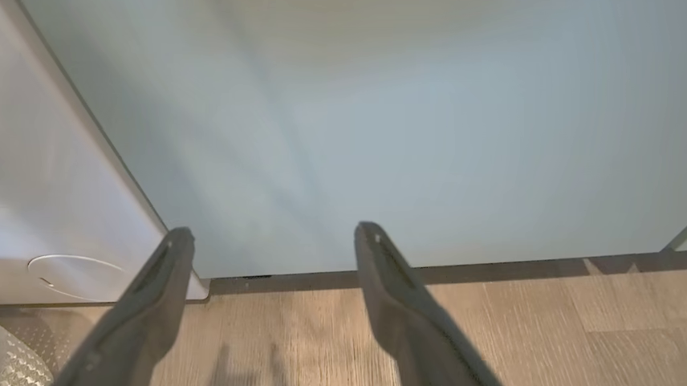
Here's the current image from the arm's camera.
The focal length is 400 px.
- Need the closer of pixel (228, 79) and pixel (557, 125) to the camera.
- pixel (228, 79)
- Range to pixel (217, 63)?
- 185mm
- What distance is pixel (2, 290) from the camera at?
- 374mm
- How far away from the viewer does pixel (609, 115) sit?
- 239mm
- Please tell me the depth of pixel (182, 0) as seen from the camera.
- 159mm
